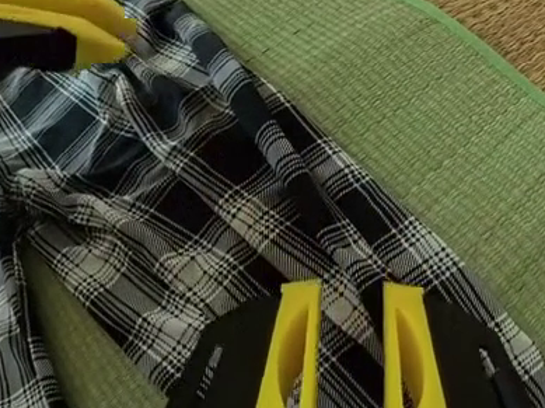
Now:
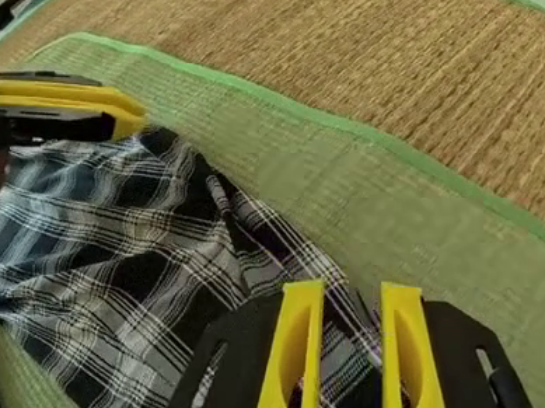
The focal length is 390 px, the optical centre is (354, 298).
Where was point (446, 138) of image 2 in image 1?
out of view
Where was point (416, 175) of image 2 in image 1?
out of view
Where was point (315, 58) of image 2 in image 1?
[520, 17]
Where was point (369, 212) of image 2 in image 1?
out of view
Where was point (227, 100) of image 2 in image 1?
[421, 30]
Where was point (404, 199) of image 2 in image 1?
out of view
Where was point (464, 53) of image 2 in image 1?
out of view
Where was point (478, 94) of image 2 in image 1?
out of view
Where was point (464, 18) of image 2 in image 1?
out of view
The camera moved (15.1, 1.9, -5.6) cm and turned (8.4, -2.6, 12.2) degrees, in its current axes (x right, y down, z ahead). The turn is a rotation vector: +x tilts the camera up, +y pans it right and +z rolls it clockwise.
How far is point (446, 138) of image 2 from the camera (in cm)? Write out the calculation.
Match in image 1: out of view, so can't triangulate
Depth by eye ≈ 31.2 cm
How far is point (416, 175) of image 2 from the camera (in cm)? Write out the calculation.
Match in image 1: out of view, so can't triangulate
Depth by eye ≈ 29.9 cm
